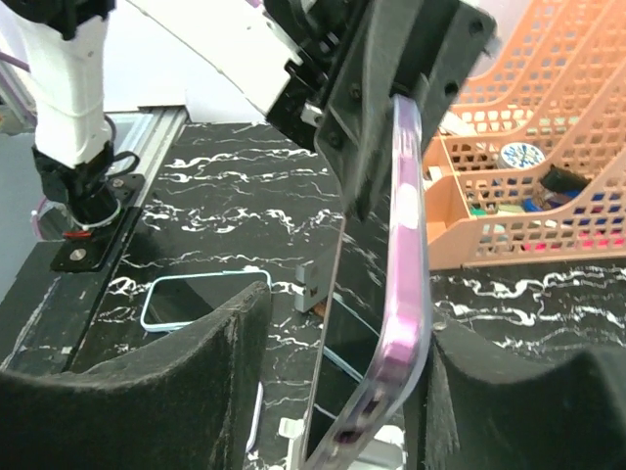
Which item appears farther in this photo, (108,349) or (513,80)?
(513,80)

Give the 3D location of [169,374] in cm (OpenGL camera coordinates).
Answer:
(-2.3, -2.2, -7.0)

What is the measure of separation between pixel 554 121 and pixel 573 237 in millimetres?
175

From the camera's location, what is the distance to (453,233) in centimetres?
48.6

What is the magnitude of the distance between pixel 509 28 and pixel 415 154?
70.4 centimetres

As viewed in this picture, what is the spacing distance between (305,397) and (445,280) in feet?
0.73

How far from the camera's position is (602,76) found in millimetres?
511

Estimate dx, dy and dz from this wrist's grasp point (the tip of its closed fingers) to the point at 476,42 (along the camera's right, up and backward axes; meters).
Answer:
(0.077, 0.117, -0.060)

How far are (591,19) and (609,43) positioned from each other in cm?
8.5

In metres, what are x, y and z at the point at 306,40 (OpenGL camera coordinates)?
(-0.004, 0.143, -0.314)

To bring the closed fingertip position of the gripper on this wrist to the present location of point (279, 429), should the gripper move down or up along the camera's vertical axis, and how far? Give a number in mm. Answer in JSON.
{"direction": "down", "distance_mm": 172}

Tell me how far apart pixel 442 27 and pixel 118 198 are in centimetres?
60.4

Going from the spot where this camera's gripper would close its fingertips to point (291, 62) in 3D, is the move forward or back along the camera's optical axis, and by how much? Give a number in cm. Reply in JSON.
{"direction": "forward", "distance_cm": 17.9}

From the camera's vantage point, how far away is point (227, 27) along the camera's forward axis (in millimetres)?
331

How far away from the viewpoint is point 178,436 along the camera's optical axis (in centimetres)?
7.1

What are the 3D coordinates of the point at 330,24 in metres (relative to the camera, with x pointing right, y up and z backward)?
(0.012, 0.143, -0.289)

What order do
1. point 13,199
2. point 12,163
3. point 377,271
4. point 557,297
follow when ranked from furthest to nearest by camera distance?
point 12,163 → point 13,199 → point 557,297 → point 377,271

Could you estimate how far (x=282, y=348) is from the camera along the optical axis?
487mm

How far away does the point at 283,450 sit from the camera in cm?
41.1

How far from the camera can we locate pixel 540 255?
0.52 m

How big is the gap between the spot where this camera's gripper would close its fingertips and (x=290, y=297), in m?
0.39

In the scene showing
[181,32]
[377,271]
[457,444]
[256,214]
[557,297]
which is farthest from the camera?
[256,214]

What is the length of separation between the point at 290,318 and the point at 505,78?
0.52m

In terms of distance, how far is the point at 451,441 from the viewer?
6.6 centimetres

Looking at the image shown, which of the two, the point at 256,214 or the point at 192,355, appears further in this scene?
the point at 256,214

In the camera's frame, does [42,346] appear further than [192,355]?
Yes

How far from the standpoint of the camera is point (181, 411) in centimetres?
7.2
